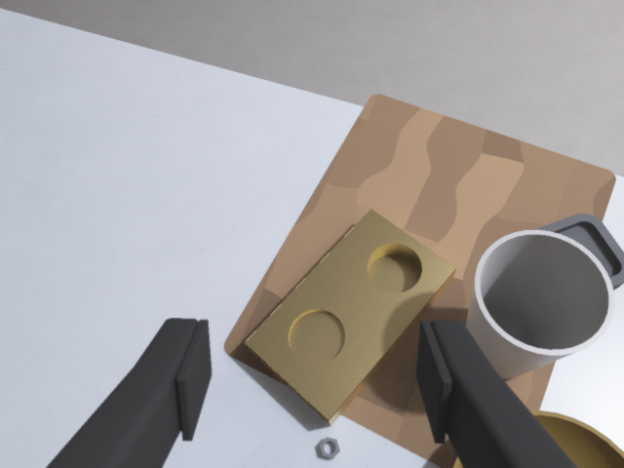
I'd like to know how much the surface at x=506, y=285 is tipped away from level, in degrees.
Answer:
84
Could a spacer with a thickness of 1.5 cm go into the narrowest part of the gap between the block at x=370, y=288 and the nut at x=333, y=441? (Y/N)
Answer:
N
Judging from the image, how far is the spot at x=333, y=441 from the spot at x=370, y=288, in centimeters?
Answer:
11.3
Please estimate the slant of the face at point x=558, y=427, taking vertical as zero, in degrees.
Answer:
29
